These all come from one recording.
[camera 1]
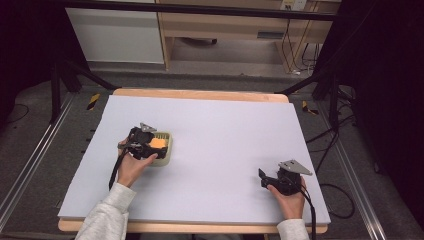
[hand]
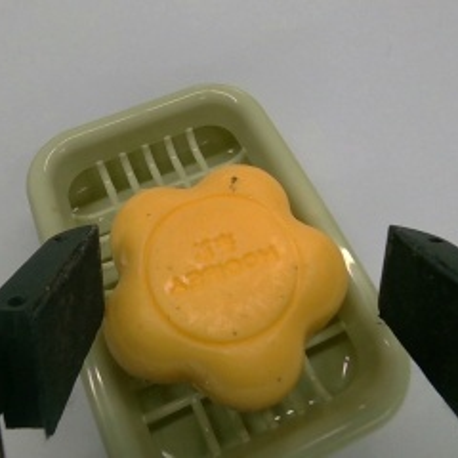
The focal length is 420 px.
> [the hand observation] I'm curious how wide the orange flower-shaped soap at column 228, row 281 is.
2.3 inches.
